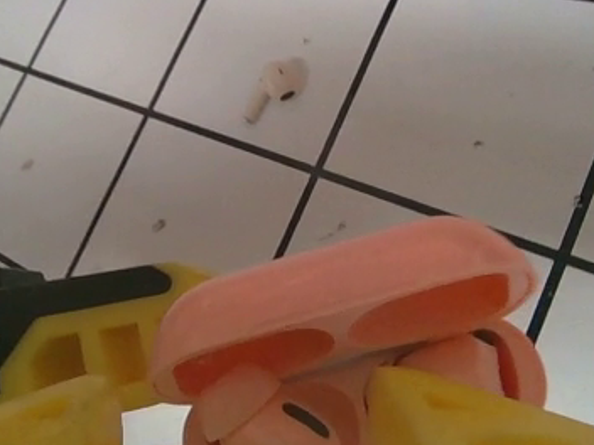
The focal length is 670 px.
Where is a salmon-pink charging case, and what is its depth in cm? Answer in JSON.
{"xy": [346, 299], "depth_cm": 9.3}
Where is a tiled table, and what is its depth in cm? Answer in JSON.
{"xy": [498, 54], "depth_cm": 26.5}
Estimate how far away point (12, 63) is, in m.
0.404
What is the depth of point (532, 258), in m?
0.235
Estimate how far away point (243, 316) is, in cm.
9.5
